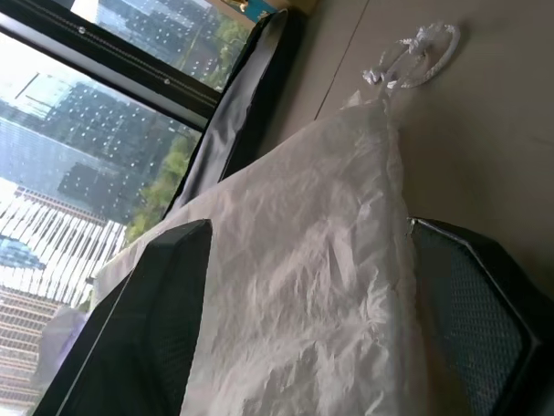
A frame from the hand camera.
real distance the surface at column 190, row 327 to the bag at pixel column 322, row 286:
2.1 in
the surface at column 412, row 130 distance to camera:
5.7 in
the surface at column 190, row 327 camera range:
3.3 in
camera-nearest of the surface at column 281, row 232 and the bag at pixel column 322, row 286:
The bag at pixel column 322, row 286
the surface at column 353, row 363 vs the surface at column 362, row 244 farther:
The surface at column 362, row 244
